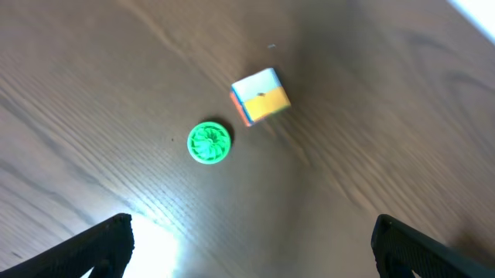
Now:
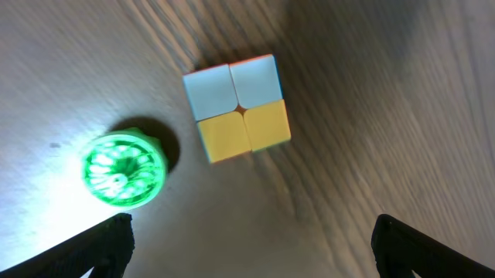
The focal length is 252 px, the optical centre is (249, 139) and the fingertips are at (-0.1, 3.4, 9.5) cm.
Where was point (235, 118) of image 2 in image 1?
[259, 98]
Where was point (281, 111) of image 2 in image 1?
[280, 91]
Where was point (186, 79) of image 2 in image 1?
[233, 85]
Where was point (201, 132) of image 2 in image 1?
[245, 107]
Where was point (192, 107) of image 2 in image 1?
[238, 97]
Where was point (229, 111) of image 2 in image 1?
[256, 96]
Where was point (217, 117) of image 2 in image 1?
[251, 99]
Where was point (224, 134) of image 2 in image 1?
[255, 106]
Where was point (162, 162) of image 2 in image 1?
[227, 133]
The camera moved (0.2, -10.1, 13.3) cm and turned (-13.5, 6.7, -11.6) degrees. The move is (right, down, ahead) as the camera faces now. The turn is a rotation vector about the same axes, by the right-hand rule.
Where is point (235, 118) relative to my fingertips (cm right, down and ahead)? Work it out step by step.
Same point in image 1: (259, 98)
Lens distortion: small
Corrected for the turn = (259, 98) rotated by (13.5, -6.7, 11.6) degrees = (244, 34)
Parallax in y = 34 - 118 = -84 px
Pixels from centre = 34 - 139 = -105 px
Depth = (focal length * move down - pixels from centre * move ahead) / parallax = (252 * (-10.1) - (-105) * 13.3) / (-84) = (-2545.2 - (-1396.5)) / (-84) = -1148.7 / (-84) = 13.7 cm
Right of the camera = (x - centre x) * depth / focal length = (235 - 249) * 13.7 / 252 = -0.8 cm
Down from the camera = (y - centre y) * depth / focal length = (118 - 139) * 13.7 / 252 = -1.1 cm
Offset = (right, down, depth) - fingertips = (-0.8, -1.1, 13.7) - (-0.1, 3.4, 9.5) = (-0.7, -4.5, 4.2) cm
If I closed now, would that point be between the fingertips? no
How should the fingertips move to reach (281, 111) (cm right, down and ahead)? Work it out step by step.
Same point in image 1: (280, 91)
Lens distortion: small
Corrected for the turn = (280, 91) rotated by (13.5, -6.7, 11.6) degrees = (267, 31)
Parallax in y = 31 - 111 = -80 px
Pixels from centre = 31 - 139 = -108 px
Depth = (focal length * move down - pixels from centre * move ahead) / parallax = (252 * (-10.1) - (-108) * 13.3) / (-80) = (-2545.2 - (-1436.4)) / (-80) = -1108.8 / (-80) = 13.9 cm
Right of the camera = (x - centre x) * depth / focal length = (281 - 249) * 13.9 / 252 = 1.8 cm
Down from the camera = (y - centre y) * depth / focal length = (111 - 139) * 13.9 / 252 = -1.5 cm
Offset = (right, down, depth) - fingertips = (1.8, -1.5, 13.9) - (-0.1, 3.4, 9.5) = (1.9, -4.9, 4.4) cm
If I closed now, would that point be between the fingertips? no
